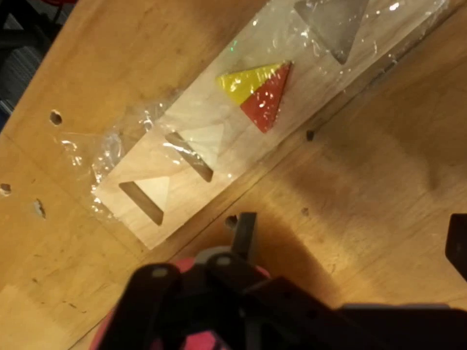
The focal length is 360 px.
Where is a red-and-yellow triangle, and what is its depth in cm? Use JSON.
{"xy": [253, 86], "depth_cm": 16.4}
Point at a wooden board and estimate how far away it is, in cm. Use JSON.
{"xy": [275, 39], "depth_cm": 16.8}
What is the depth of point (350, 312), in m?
0.095
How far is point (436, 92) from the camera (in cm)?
17.5
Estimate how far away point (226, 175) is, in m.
0.199
